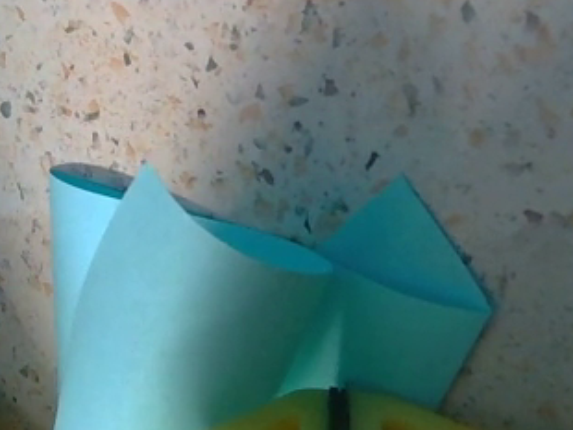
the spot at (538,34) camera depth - 6.9 centimeters
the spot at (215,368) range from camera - 9.8 centimeters
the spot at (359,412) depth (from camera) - 8.4 centimeters
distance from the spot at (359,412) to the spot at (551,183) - 3.4 centimeters
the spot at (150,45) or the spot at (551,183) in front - The spot at (551,183)
